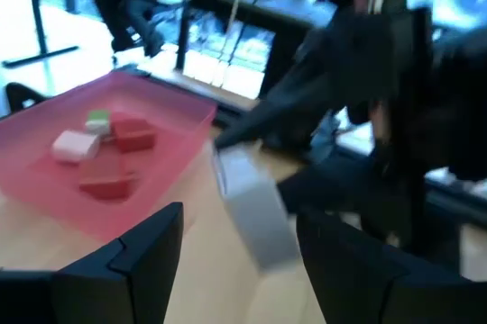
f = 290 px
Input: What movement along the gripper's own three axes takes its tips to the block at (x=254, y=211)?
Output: Right: 0.3 centimetres, up: 1.1 centimetres, back: 1.6 centimetres
